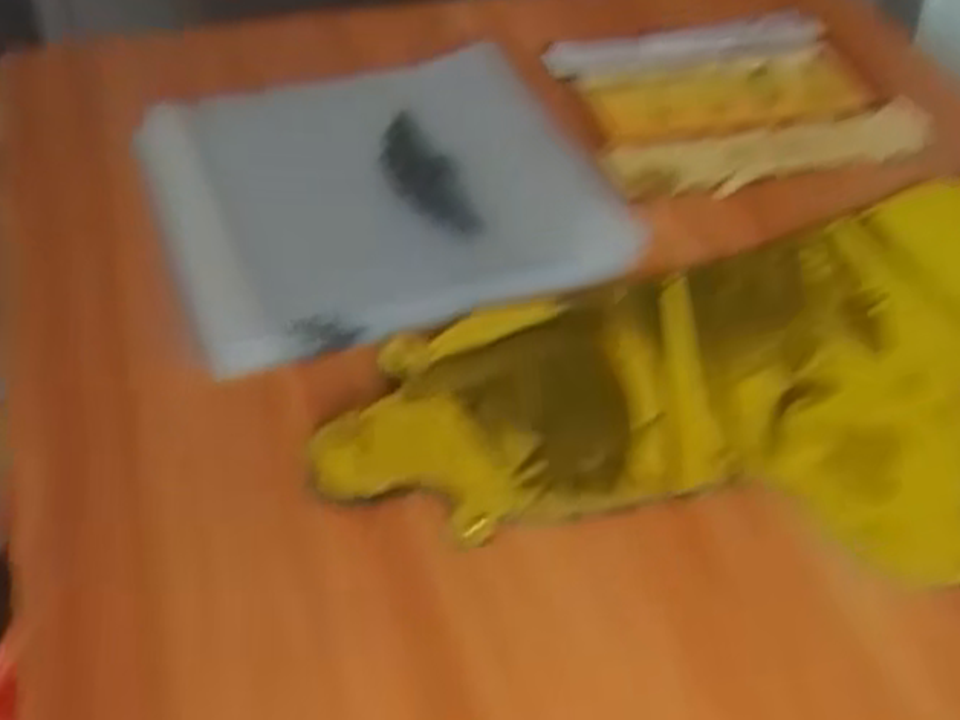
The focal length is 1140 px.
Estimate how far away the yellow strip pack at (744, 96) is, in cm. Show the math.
Edge pixels: (592, 118), (859, 77)
True size ≈ 16.2 cm
Apparent size = √((859 − 592)² + (118 − 77)²) = 270 px
Depth = focal length × true size ÷ apparent size = 1140 × 16.2 ÷ 270 = 68.4 cm
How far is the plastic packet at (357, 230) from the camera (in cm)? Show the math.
Edge pixels: (169, 265), (591, 155)
True size ≈ 22.2 cm
Apparent size = √((591 − 169)² + (265 − 155)²) = 436 px
Depth = focal length × true size ÷ apparent size = 1140 × 22.2 ÷ 436 = 58.0 cm
